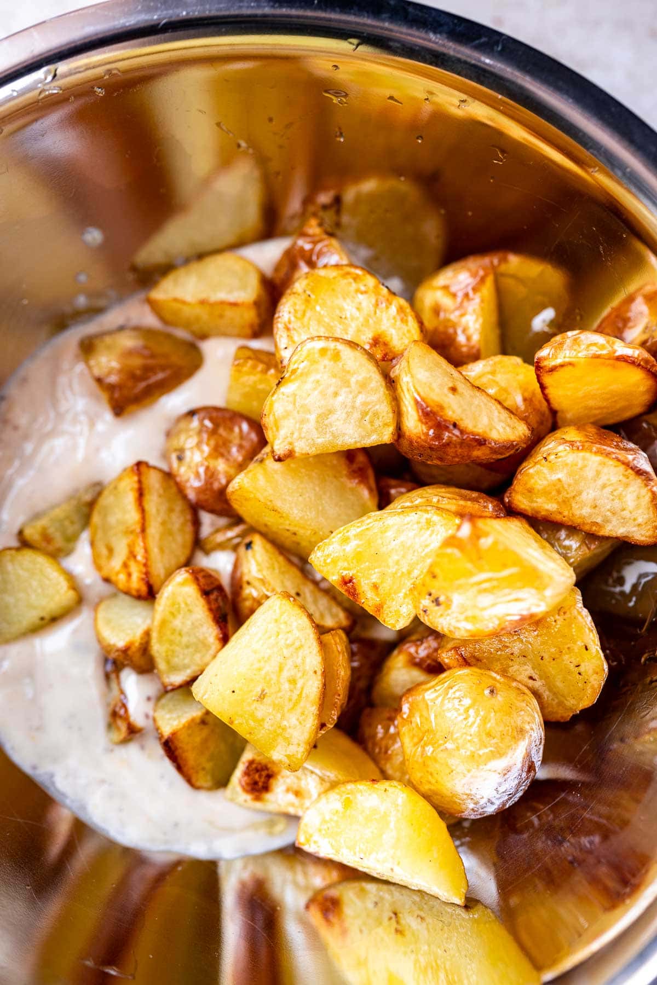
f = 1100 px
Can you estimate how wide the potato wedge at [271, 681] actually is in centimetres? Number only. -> 3.0
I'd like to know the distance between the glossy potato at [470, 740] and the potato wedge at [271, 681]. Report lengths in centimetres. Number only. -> 4.8
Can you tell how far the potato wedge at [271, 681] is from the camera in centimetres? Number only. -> 25.9
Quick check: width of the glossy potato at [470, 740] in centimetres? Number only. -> 3.3
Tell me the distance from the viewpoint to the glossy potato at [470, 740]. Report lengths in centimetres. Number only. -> 25.2
